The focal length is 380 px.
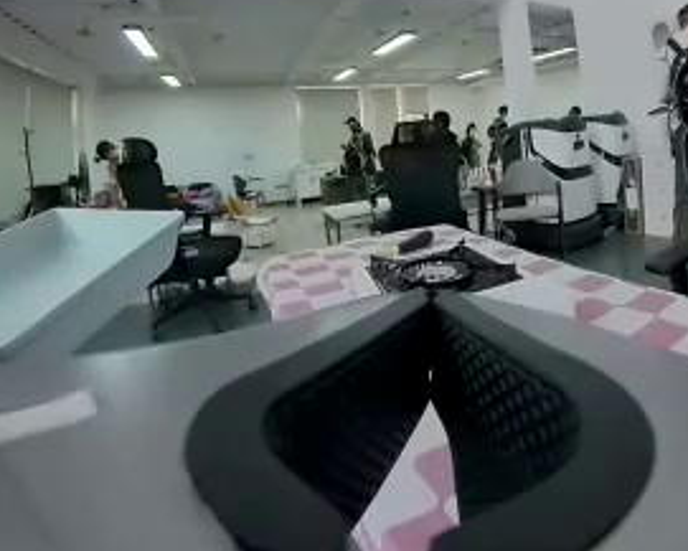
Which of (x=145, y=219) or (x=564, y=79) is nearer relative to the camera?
(x=145, y=219)

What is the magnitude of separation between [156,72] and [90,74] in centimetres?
132.4

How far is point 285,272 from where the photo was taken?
1.075 metres

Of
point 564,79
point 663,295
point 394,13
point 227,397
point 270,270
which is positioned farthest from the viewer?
point 564,79

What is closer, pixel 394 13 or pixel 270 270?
pixel 270 270

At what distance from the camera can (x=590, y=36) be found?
2.874 m

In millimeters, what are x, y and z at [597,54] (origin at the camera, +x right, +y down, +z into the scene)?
(2576, -2085, 2864)

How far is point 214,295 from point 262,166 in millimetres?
4696

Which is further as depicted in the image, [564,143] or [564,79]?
[564,79]

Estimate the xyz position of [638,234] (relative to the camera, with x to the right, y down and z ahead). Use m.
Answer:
(2.514, -0.160, 2.783)

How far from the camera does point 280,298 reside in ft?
3.003

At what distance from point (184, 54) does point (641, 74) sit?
606.2 centimetres

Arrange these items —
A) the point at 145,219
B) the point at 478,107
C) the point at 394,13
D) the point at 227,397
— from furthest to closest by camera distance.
the point at 478,107 > the point at 394,13 > the point at 145,219 > the point at 227,397

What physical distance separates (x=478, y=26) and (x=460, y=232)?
15.435 ft

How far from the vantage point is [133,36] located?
3.514 metres

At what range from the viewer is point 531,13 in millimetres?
3372

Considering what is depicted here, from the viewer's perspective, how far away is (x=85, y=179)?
548.4 centimetres

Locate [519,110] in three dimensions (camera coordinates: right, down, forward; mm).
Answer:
(1731, -1559, 3289)

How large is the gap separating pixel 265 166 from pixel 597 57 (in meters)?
5.762

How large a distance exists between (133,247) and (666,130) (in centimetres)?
379.1

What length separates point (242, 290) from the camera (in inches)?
120.74

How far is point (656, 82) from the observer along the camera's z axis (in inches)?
93.37

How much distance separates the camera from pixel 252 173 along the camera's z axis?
22.846ft
